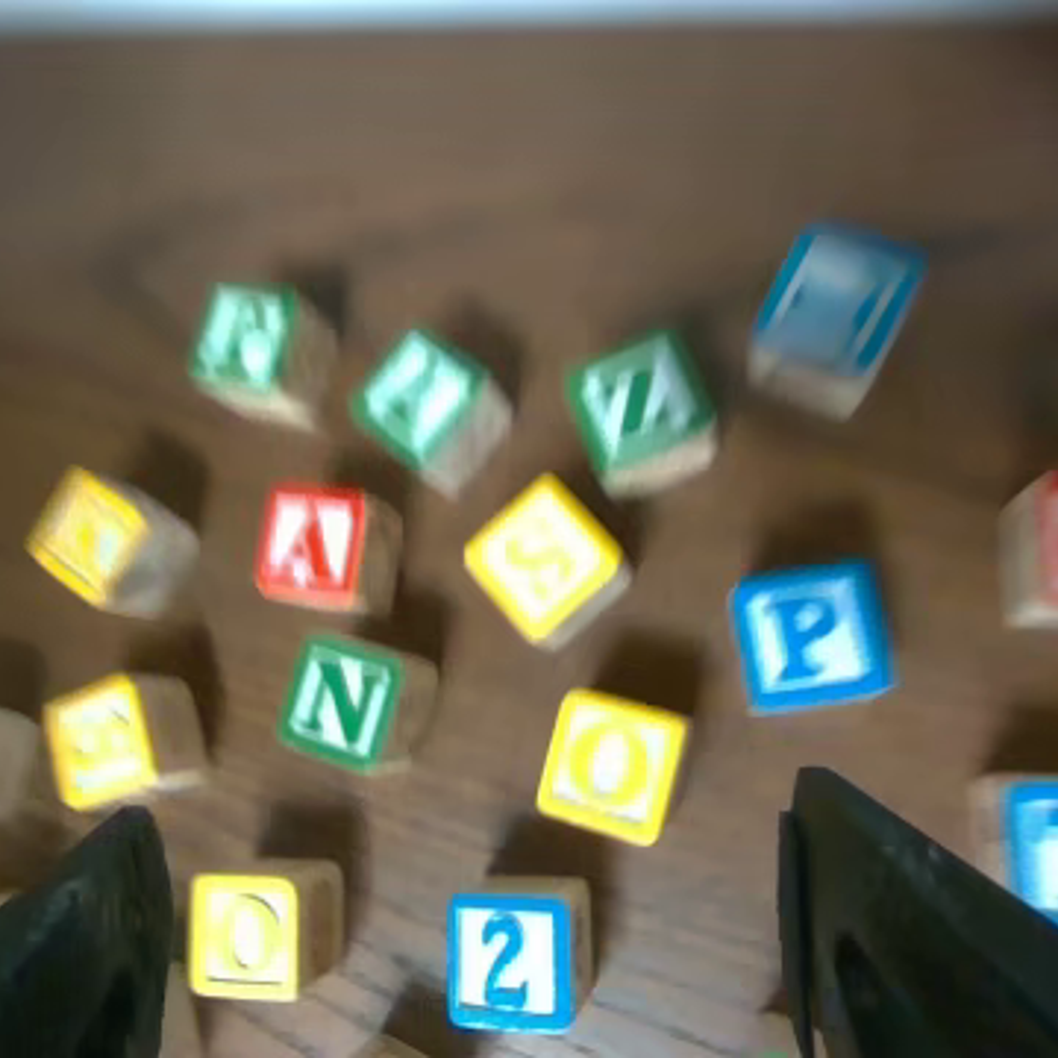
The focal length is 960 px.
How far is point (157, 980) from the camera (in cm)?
9.2
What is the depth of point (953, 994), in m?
0.065
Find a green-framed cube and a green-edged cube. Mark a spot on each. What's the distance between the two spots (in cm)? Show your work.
Green-framed cube: at (362, 689), depth ≈ 24.8 cm
Green-edged cube: at (639, 395), depth ≈ 24.1 cm
Gap across the image ≈ 10.3 cm
Depth gap = 24.8 - 24.1 = 0.7 cm
Distance = √(gap across the image² + depth gap²) = √(10.3² + 0.7²) = 10.3 cm
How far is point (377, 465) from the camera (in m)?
0.293
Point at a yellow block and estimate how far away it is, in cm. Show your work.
Position in the image: (606, 792)
Edge pixels: (595, 830), (628, 705)
Apparent span = √((628 - 595)² + (830 - 705)²) = 129 px
Real span ≈ 3.0 cm
Depth = focal length × real span / apparent span = 960 × 3.0 / 129 = 22.3 cm
